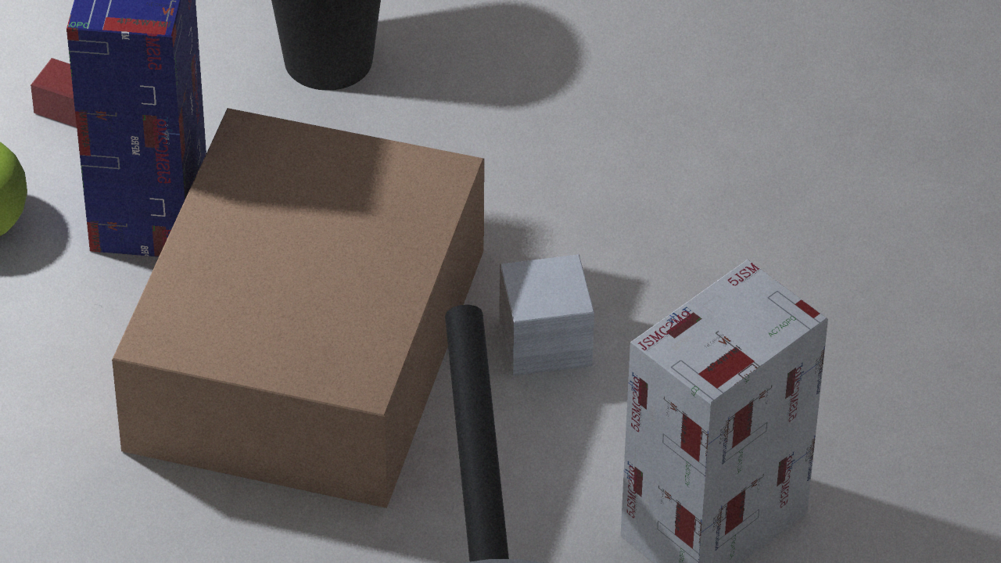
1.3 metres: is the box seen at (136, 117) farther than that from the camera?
Yes.
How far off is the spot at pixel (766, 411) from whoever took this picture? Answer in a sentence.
Judging by eye, the spot at pixel (766, 411) is 2.08 metres from the camera.
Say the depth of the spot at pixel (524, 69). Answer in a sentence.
Judging by eye, the spot at pixel (524, 69) is 2.45 metres from the camera.
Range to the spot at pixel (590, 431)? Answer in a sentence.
Judging by eye, the spot at pixel (590, 431) is 2.23 metres from the camera.
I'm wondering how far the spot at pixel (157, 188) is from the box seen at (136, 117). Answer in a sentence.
The direct distance between the box seen at (136, 117) and the spot at pixel (157, 188) works out to 0.06 metres.
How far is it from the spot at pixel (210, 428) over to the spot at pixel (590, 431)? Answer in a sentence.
The segment joining the spot at pixel (210, 428) and the spot at pixel (590, 431) has a length of 0.23 metres.
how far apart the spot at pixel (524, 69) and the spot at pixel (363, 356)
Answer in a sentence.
Between the spot at pixel (524, 69) and the spot at pixel (363, 356), the distance is 0.35 metres.
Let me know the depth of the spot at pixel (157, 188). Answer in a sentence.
The distance from the camera to the spot at pixel (157, 188) is 2.28 metres.
